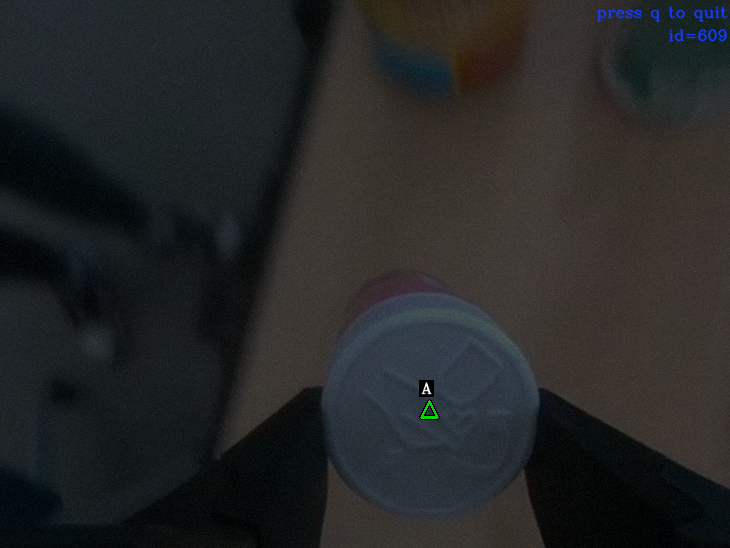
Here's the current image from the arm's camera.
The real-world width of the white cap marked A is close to 3.7 cm.
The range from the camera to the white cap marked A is 9.6 cm.
